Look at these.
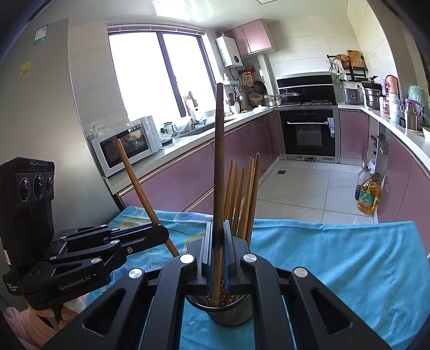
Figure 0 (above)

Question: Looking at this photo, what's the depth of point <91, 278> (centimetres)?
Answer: Roughly 7.1 cm from the viewpoint.

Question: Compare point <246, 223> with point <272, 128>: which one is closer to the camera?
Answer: The nearer one is point <246, 223>.

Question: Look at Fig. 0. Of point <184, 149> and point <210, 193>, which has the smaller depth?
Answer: Looks like point <184, 149>.

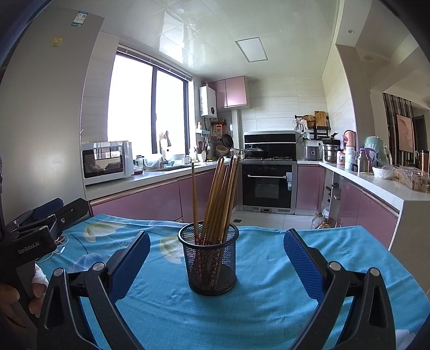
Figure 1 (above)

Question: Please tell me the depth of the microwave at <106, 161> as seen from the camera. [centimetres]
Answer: Roughly 86.6 cm from the viewpoint.

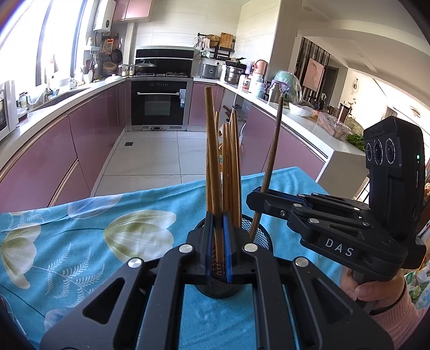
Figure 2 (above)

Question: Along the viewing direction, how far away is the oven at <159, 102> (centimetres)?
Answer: Looks like 200.8 cm.

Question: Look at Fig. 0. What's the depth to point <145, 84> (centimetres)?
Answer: Close to 132.9 cm.

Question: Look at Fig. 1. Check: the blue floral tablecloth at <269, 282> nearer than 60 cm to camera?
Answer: yes

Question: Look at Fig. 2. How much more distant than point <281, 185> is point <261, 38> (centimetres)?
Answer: 98.0 cm, approximately.

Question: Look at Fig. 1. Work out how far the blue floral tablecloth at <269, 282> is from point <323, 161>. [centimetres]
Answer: Estimated: 220.9 cm.

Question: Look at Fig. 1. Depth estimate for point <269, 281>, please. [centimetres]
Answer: Approximately 23.7 cm.

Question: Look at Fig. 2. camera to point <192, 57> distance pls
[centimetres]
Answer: Its depth is about 206.5 cm.

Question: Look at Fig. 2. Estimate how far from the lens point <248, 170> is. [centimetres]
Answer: 134.1 cm, roughly.

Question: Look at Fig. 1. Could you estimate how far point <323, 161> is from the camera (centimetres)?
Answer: Looks like 188.6 cm.

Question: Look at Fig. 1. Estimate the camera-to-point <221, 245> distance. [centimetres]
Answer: Estimated at 20.1 cm.

